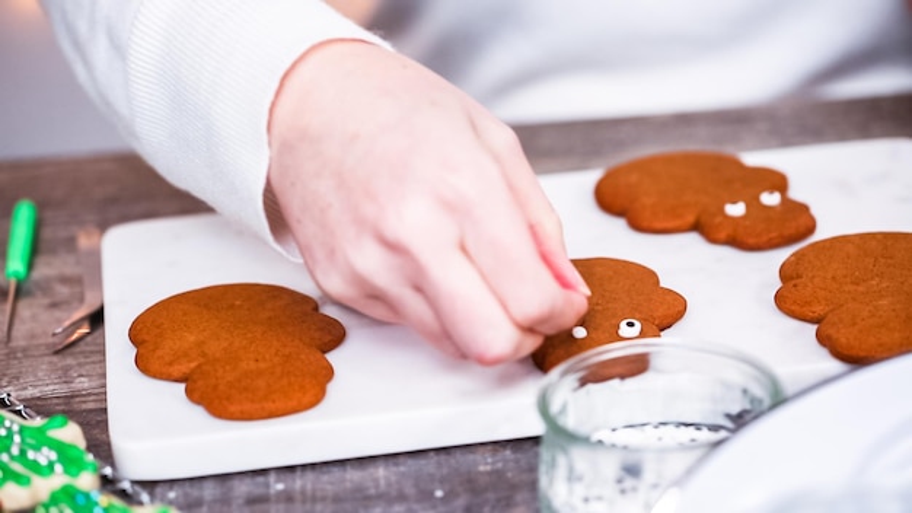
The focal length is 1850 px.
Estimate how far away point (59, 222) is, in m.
0.810
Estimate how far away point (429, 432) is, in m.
0.614
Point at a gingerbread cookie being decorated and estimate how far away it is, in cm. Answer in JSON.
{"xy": [614, 309], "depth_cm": 66.2}
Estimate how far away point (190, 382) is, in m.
0.633
